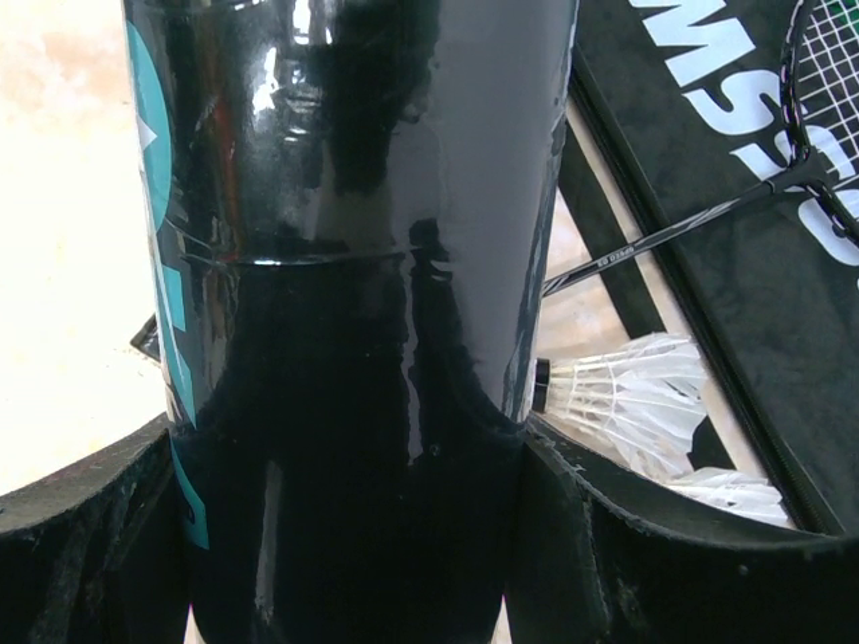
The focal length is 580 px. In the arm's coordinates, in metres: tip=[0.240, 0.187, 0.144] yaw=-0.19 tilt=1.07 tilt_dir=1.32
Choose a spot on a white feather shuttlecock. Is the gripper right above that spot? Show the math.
White feather shuttlecock: at (622, 395)
Spot straight below the gripper: (353, 405)
Offset right in the image ≈ 0.124 m
Offset up in the image ≈ 0.011 m
Image right, in the arm's axes = (cos(yaw), sin(yaw)) = (cos(-0.19), sin(-0.19)) = (0.982, -0.189)
Image up, in the arm's axes = (-sin(yaw), cos(yaw)) = (0.189, 0.982)
Move = offset right × image right + offset up × image up = 0.124 × (0.982, -0.189) + 0.011 × (0.189, 0.982) = (0.124, -0.013) m
Goal = tip + move = (0.240, 0.187) + (0.124, -0.013) = (0.364, 0.174) m
Length of the move = √(0.124² + (-0.013)²) = 0.125 m
Lined up (within 0.02 m)? 0.125 ≥ 0.02, so no
